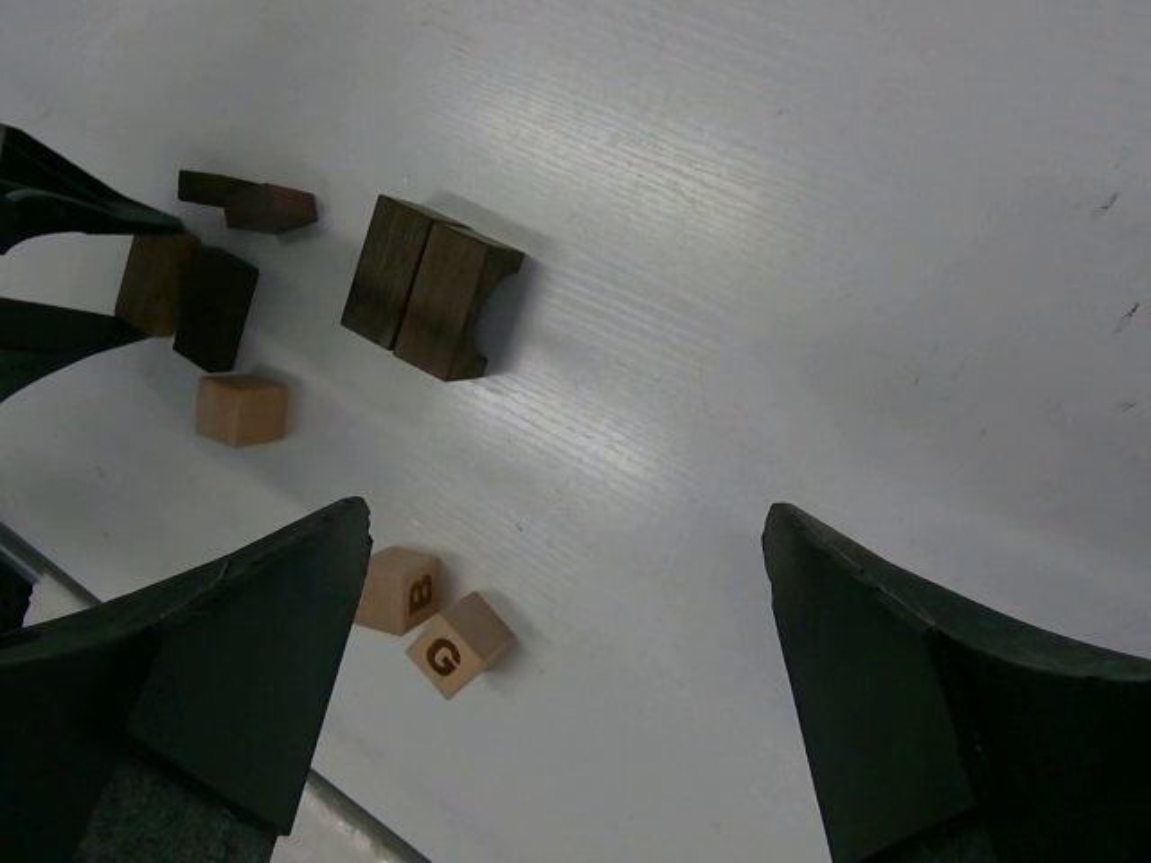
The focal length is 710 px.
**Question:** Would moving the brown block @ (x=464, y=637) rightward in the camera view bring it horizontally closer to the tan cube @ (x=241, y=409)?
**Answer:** no

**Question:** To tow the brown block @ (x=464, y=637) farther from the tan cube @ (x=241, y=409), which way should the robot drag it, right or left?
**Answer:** right

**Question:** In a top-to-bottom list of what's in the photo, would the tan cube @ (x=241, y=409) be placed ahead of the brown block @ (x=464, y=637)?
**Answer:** yes

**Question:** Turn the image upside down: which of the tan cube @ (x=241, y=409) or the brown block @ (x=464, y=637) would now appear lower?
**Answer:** the tan cube

